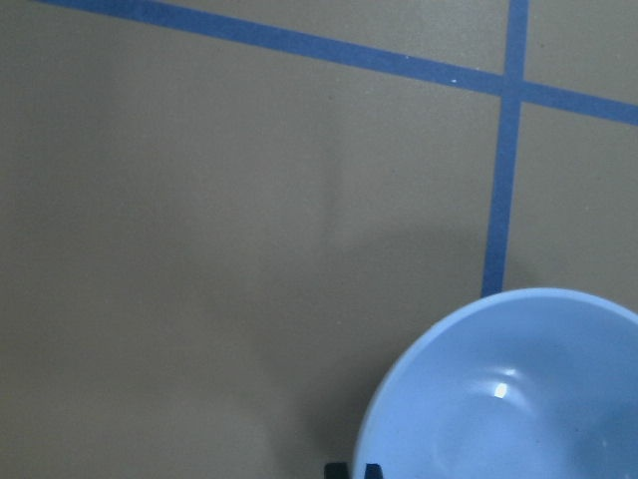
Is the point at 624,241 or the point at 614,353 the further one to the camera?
the point at 624,241

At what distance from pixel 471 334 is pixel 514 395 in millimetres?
38

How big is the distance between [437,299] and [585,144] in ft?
0.343

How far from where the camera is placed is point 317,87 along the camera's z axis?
0.199 metres

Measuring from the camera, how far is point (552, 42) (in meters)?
0.218

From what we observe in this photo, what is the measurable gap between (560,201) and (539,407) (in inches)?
3.67

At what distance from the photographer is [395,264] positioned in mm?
201

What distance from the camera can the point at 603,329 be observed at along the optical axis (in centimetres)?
17.2

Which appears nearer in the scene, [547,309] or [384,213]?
[547,309]

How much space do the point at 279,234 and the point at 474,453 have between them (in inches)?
4.77

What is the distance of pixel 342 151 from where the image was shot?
0.200 m

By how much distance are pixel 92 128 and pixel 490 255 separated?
0.581 ft

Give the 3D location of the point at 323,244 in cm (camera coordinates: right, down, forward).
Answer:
(0.2, 0.1, 19.7)

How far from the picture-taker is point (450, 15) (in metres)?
0.210

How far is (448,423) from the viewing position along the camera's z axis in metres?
0.190

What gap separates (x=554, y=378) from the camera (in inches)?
7.43

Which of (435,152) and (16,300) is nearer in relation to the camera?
(16,300)

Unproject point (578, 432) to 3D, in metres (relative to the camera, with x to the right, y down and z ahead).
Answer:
(0.107, 0.079, 0.190)

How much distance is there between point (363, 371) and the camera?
0.196m

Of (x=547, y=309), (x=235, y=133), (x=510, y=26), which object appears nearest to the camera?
(x=547, y=309)

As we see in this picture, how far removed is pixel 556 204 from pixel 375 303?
0.322ft

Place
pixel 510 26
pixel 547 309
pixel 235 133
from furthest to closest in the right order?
pixel 510 26, pixel 235 133, pixel 547 309

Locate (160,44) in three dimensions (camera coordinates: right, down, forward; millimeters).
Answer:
(-65, -81, 190)
